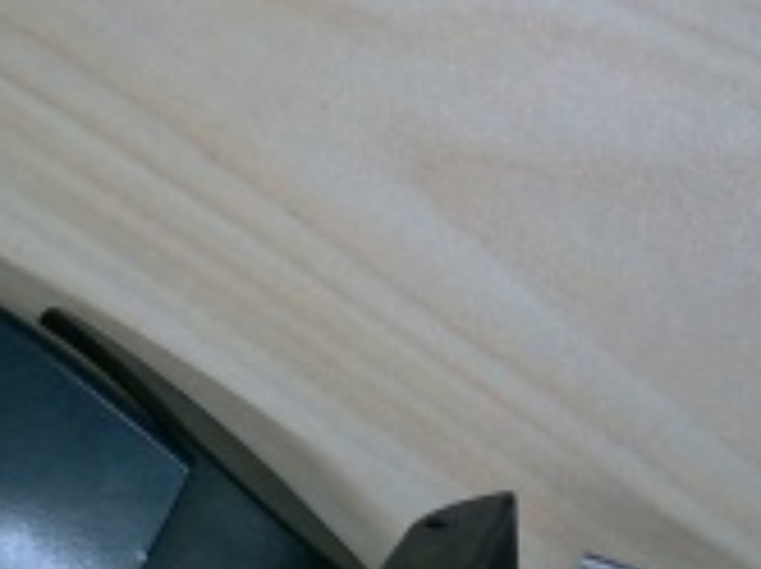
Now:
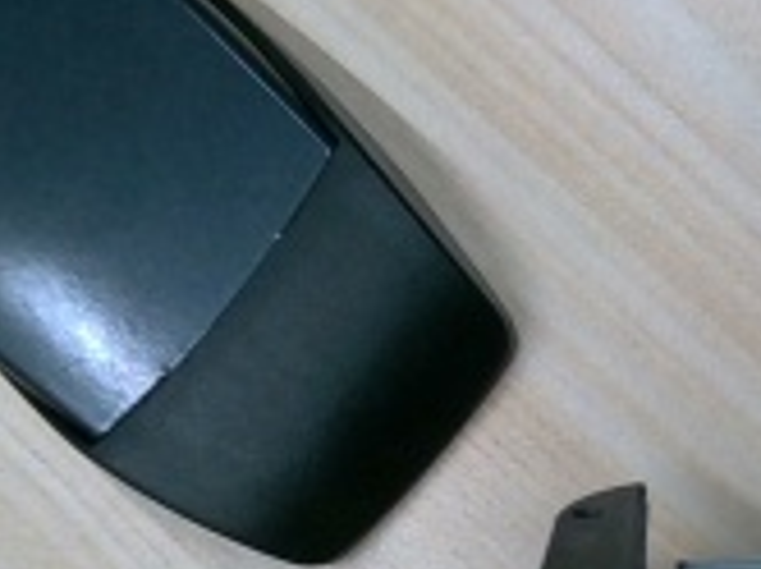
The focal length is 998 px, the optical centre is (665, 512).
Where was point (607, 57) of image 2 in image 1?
[452, 333]
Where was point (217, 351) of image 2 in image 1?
out of view
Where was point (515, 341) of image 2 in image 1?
out of view
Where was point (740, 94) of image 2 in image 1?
[581, 350]
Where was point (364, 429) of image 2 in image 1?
out of view
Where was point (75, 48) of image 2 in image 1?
out of view
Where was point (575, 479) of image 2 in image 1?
out of view
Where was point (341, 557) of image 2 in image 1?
out of view
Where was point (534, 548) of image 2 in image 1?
out of view
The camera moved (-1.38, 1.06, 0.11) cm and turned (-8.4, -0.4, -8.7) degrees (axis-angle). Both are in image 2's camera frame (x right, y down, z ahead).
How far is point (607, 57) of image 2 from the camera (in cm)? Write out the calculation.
Match in image 1: (452, 333)
Lens distortion: small
With the camera's turn undone = (452, 333) rotated by (8.4, 0.4, 8.7) degrees = (493, 146)
Parallax in x = 493 - 607 = -114 px
Pixels from centre = 493 - 665 = -172 px
Depth = (focal length × move right - pixels from centre × move ahead) / parallax = (998 × (-1.38) - (-172) × 0.11) / (-114) = (-1377.24 - (-18.92)) / (-114) = -1358.32 / (-114) = 11.9 cm
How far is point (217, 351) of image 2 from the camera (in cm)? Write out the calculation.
Match in image 1: out of view, so can't triangulate
Depth by eye ≈ 11.0 cm
